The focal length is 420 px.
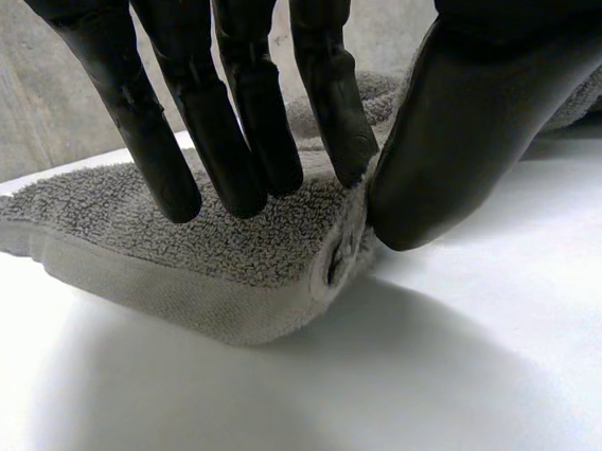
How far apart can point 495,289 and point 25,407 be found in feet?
0.628

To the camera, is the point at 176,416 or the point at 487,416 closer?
the point at 487,416

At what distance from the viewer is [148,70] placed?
0.606m

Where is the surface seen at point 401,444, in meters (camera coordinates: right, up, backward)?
(0.029, -0.063, -0.117)

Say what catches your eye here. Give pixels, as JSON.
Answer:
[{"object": "hem", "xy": [197, 293]}]

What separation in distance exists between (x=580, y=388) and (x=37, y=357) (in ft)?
0.692

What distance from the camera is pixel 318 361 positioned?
153mm

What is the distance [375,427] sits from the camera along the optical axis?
0.124 meters

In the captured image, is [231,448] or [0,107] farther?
[0,107]

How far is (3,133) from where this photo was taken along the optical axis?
515 mm

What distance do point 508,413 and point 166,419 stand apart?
0.110 meters

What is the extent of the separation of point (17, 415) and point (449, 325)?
16.6 centimetres

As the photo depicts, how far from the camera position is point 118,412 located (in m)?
0.148

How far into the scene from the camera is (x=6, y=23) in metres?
0.498

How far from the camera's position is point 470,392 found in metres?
0.129

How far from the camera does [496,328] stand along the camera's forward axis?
153mm

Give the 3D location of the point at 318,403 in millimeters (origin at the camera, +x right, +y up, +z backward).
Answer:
(6, -59, -136)

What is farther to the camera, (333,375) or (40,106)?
(40,106)
